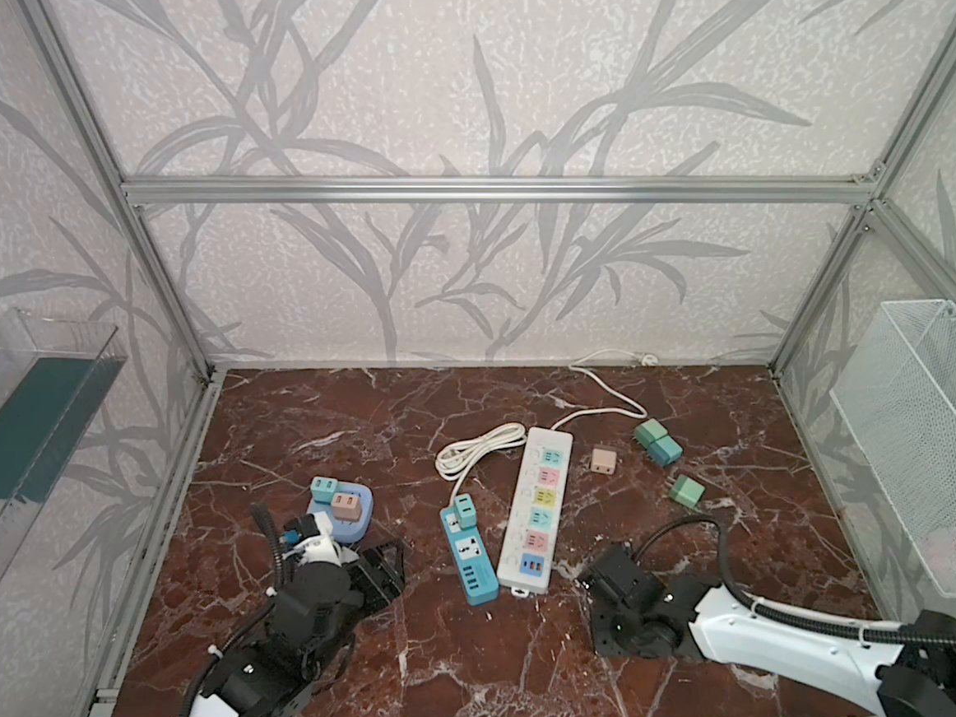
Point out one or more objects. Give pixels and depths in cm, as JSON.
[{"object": "teal cube plug", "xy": [323, 489], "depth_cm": 97.2}, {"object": "green double cube plug", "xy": [659, 444], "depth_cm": 109.0}, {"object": "long white strip cable", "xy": [572, 368], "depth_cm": 123.1}, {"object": "aluminium cage frame", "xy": [131, 192], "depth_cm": 96.4}]
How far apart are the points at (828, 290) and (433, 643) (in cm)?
93.5
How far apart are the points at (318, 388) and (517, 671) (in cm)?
66.6
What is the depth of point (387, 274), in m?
1.13
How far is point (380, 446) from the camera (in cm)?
112.5
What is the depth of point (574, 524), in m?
1.02
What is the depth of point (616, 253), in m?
1.10
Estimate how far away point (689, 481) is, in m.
1.04
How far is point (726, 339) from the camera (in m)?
1.26
